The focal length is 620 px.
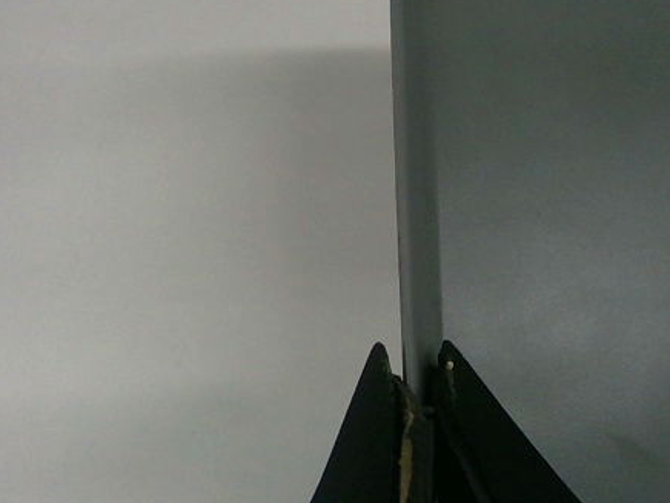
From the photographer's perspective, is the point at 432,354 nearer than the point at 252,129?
Yes

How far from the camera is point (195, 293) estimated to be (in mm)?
259

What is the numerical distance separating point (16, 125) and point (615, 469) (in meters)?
0.293

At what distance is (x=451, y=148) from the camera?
0.399 feet

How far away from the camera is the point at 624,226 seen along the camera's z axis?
113mm

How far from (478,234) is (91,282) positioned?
19.5 cm

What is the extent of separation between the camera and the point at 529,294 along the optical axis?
10.9 cm

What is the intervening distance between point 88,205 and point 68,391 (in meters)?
0.081

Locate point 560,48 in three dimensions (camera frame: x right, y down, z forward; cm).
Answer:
(4.5, -4.1, 12.2)

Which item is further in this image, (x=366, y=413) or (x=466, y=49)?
(x=466, y=49)

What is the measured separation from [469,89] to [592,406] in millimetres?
64

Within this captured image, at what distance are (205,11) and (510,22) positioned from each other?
231 millimetres

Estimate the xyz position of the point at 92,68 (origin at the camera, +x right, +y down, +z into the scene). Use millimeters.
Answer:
(-120, -92, 309)

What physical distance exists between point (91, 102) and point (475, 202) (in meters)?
0.242

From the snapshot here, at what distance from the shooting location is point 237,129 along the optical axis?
289 mm

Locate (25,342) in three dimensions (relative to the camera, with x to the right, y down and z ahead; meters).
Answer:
(-0.123, 0.036, 0.253)

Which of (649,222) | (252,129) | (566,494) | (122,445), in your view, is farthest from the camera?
(252,129)

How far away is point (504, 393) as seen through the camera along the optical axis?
108 millimetres

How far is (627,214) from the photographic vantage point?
0.375 feet

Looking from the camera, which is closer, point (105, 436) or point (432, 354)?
point (432, 354)

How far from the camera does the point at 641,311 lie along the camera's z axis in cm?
10.8

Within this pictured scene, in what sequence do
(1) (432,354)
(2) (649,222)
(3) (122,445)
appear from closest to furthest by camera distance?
(1) (432,354), (2) (649,222), (3) (122,445)

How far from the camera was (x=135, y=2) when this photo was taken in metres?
0.324
